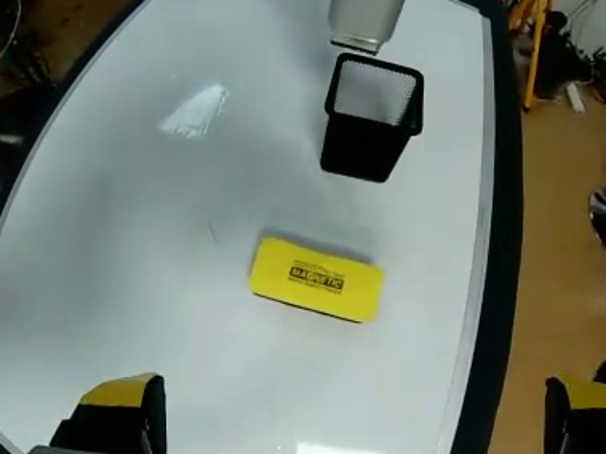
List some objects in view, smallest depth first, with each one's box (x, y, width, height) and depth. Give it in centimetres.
- yellow magnetic eraser: [249, 238, 135, 85], 27.4 cm
- black mesh pen holder: [320, 53, 104, 129], 32.3 cm

